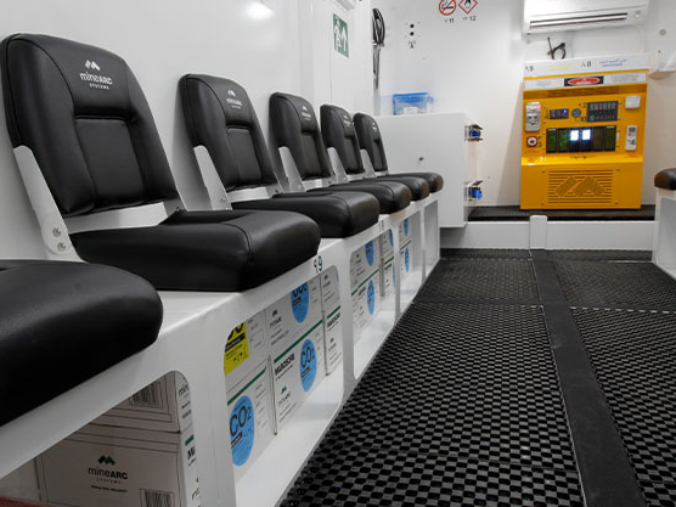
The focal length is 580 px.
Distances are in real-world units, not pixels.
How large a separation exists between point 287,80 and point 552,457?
206 centimetres

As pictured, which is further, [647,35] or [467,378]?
[647,35]

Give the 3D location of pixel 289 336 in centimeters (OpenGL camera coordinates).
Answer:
(-13, -22, -156)

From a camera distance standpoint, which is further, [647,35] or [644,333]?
[647,35]

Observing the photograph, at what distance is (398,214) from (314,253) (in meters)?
1.16

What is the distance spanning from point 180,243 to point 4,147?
51cm

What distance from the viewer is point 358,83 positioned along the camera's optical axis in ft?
13.6

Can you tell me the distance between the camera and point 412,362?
6.71ft

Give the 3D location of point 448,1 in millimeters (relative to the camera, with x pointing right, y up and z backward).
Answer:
(1018, 2347, -5450)

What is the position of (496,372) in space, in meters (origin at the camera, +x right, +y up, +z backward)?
(0.52, -0.39, -1.95)

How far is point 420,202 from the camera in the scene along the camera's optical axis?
295 cm

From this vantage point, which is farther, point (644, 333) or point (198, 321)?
point (644, 333)

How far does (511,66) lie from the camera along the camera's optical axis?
537cm

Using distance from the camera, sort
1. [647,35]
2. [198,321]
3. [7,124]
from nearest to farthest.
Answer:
[198,321] < [7,124] < [647,35]

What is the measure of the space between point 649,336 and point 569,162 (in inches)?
102

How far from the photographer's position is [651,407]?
167cm

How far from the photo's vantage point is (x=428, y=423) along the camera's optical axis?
1589 millimetres

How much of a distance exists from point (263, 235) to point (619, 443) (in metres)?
1.05

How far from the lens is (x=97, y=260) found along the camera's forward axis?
1.09 m

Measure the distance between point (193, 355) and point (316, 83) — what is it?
253 cm

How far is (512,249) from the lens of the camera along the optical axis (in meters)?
4.35

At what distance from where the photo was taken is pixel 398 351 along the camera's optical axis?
217cm

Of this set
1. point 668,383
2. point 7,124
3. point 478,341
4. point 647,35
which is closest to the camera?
point 7,124
